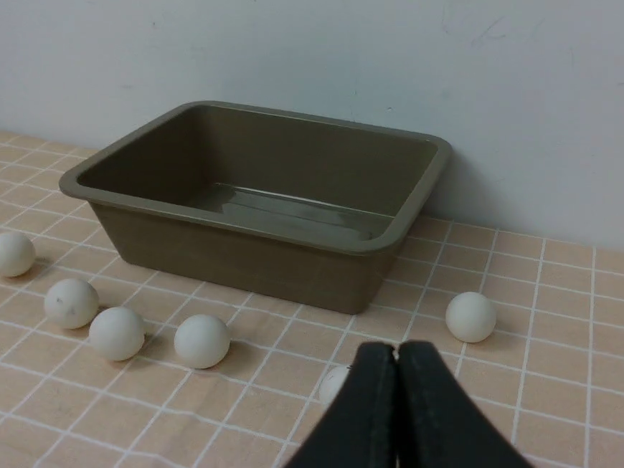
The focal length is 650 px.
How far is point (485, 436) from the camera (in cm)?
8.2
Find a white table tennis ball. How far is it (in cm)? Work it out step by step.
Location: (468, 316)
Endpoints: (445, 317), (495, 317)
Size in the image = 495 - 445 = 50 px
Real size ≈ 3.9 cm
Distance = focal length · real size / size in the image = 650 · 3.9 / 50 = 50.7 cm
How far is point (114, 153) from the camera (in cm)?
60.7
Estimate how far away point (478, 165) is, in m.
0.66
